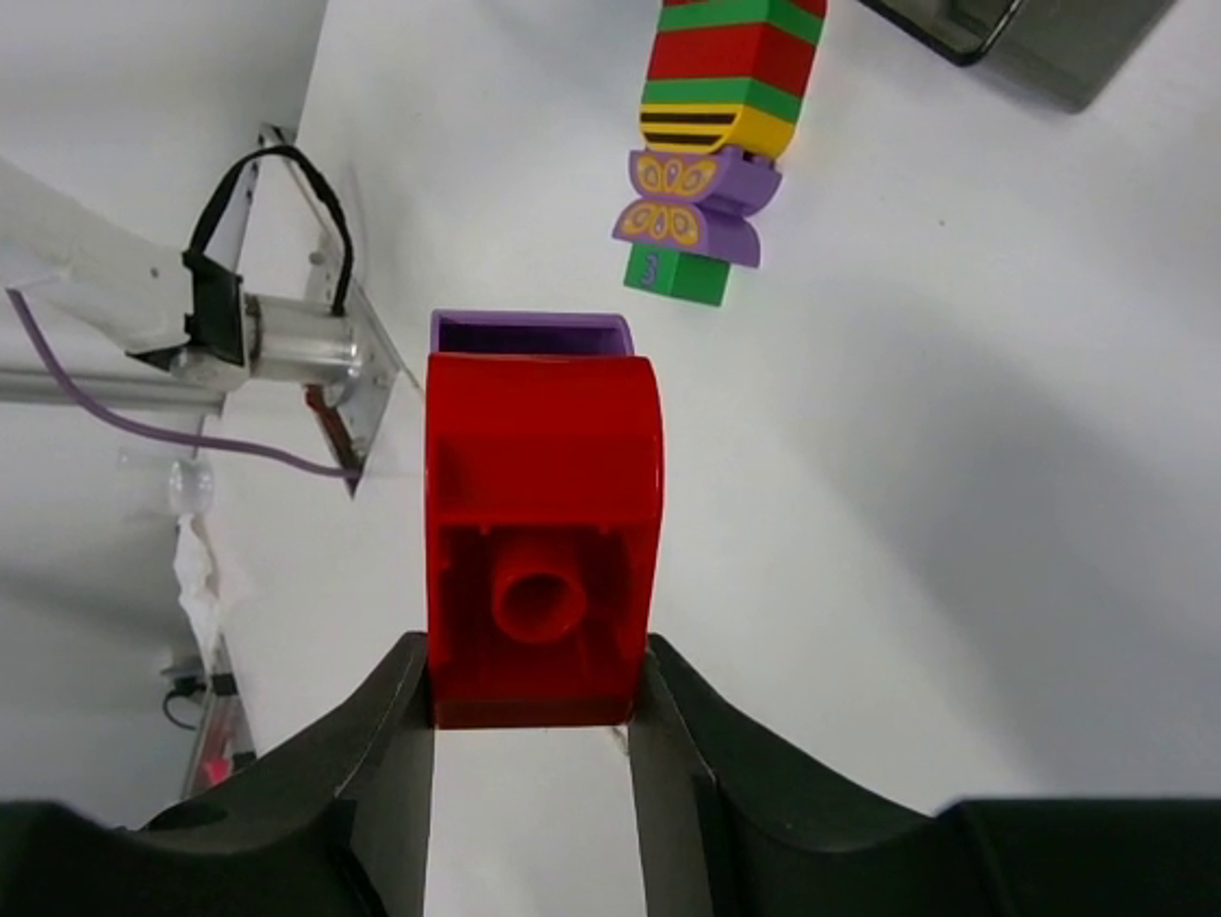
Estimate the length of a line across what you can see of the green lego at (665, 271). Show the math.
Actual size ≈ 4.3 cm
Edge pixels: (628, 263), (724, 285)
Apparent size = √((724 − 628)² + (285 − 263)²) = 98 px
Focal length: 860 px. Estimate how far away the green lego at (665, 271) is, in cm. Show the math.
Depth = focal length × actual size / apparent size = 860 × 4.3 / 98 = 37.7 cm
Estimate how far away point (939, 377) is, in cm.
29.5
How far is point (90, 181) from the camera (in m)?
0.851
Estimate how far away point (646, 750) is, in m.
0.121
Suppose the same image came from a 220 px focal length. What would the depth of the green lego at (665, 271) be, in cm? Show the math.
Depth = focal length × actual size / apparent size = 220 × 4.3 / 98 = 9.7 cm
